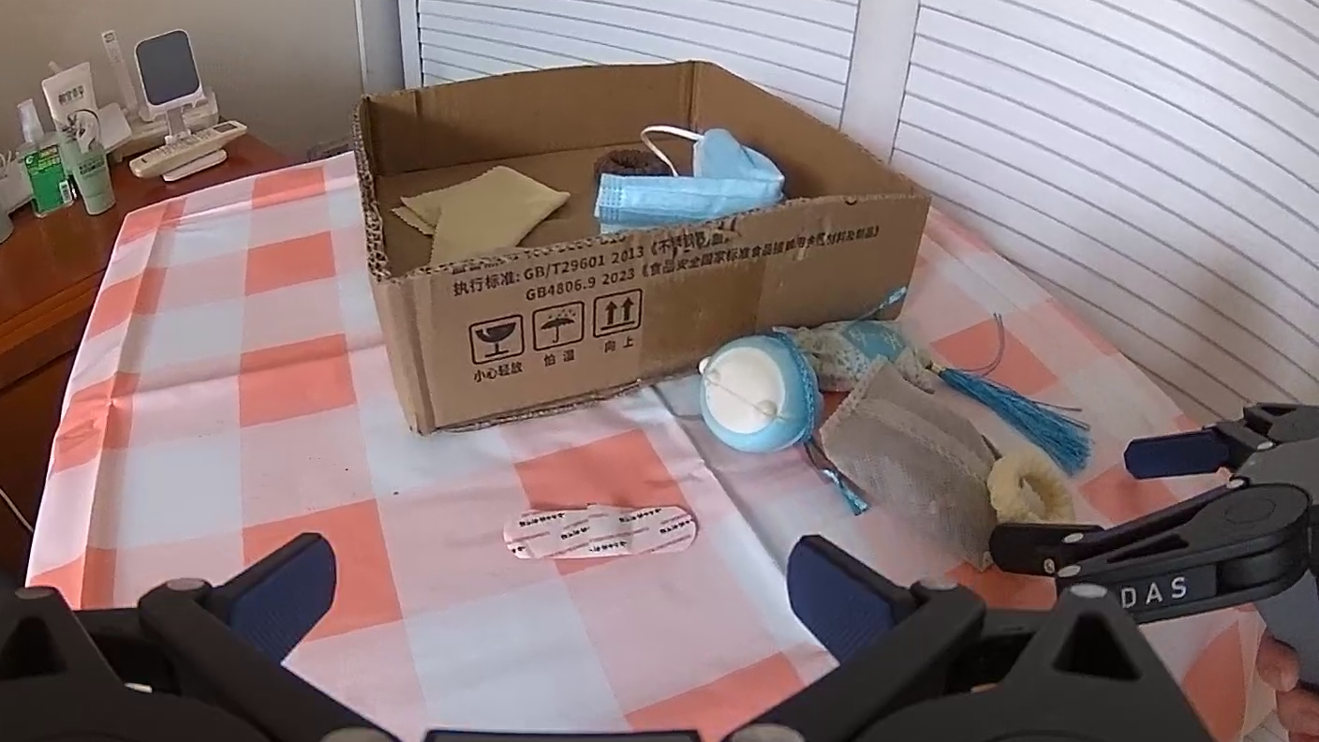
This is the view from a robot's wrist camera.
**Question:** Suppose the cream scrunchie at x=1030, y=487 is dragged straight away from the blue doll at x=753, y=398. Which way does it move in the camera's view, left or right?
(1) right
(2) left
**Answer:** 1

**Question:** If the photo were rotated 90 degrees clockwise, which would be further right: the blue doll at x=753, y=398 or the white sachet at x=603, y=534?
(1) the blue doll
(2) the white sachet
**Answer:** 1

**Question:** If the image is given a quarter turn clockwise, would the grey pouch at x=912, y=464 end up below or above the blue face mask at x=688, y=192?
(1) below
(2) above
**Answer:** 1

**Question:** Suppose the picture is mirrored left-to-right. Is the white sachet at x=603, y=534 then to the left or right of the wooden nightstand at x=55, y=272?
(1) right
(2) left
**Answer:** 2

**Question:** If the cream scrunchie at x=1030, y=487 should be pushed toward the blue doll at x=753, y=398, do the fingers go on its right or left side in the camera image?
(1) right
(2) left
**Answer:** 1

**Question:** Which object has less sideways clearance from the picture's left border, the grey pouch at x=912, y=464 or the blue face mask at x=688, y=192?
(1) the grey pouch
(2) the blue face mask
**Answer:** 2

